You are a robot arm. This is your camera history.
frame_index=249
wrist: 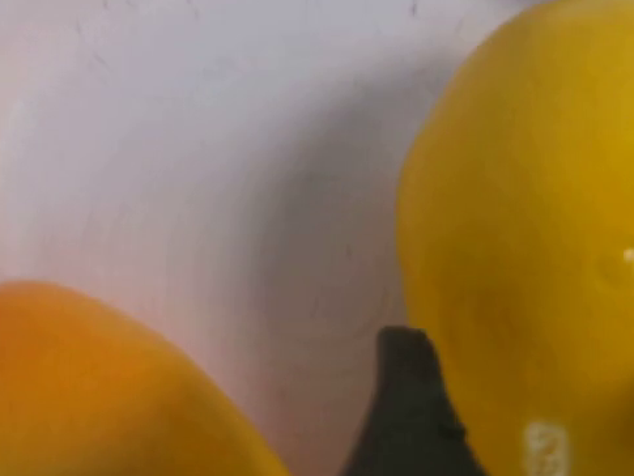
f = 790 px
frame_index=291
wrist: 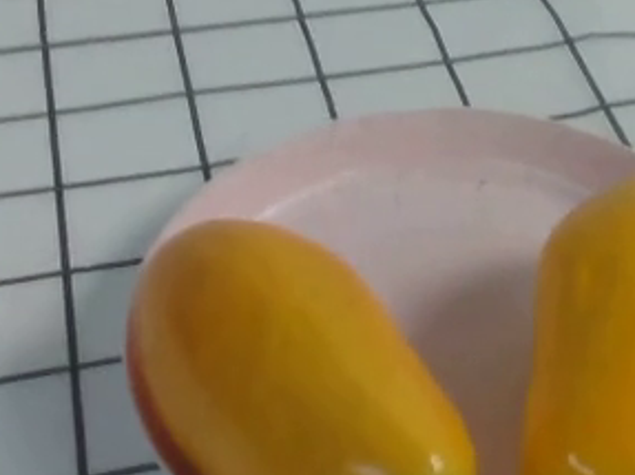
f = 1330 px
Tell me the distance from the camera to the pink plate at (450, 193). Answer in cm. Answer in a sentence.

The pink plate at (450, 193) has a depth from the camera of 42.9 centimeters.

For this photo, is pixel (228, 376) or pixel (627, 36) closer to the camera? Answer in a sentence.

In the depth comparison of pixel (228, 376) and pixel (627, 36), the closer one is pixel (228, 376).

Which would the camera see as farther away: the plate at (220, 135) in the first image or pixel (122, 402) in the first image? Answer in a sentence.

Between the plate at (220, 135) in the first image and pixel (122, 402) in the first image, the one lying at greater depth is the plate at (220, 135) in the first image.

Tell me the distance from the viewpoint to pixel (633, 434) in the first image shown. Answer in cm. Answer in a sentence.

Seen from the camera, pixel (633, 434) in the first image shown lies at a depth of 11.9 centimeters.

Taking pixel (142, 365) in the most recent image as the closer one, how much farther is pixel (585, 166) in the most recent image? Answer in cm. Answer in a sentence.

Taking pixel (142, 365) in the most recent image as the reference, pixel (585, 166) in the most recent image is farther away by 7.4 centimeters.

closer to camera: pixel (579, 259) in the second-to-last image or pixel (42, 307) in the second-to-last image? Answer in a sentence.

From the camera's viewpoint, the closer of pixel (579, 259) in the second-to-last image and pixel (42, 307) in the second-to-last image is pixel (579, 259) in the second-to-last image.

